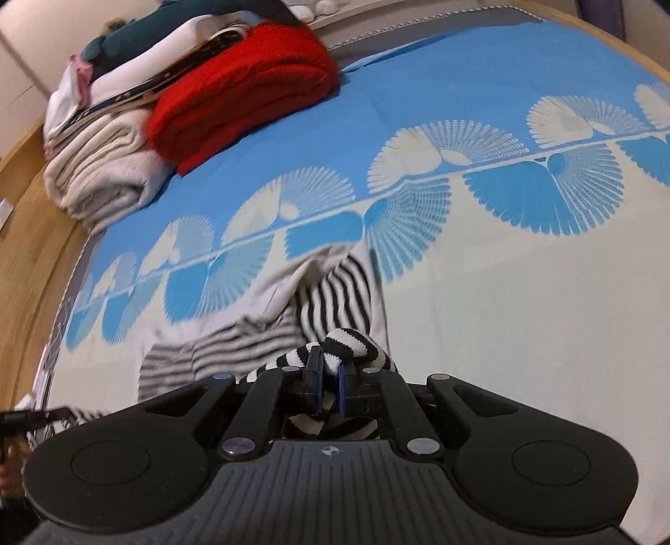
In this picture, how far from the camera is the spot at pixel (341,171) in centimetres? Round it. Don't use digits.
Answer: fifty-four centimetres
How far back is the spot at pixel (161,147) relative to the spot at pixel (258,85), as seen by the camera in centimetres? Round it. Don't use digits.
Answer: eleven centimetres
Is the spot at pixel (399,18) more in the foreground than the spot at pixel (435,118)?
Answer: no
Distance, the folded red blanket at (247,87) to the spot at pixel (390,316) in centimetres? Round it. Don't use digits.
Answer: sixty-seven centimetres
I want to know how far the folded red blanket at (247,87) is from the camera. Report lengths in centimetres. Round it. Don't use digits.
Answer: sixty-six centimetres
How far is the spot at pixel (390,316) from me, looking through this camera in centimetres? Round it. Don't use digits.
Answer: thirty-six centimetres
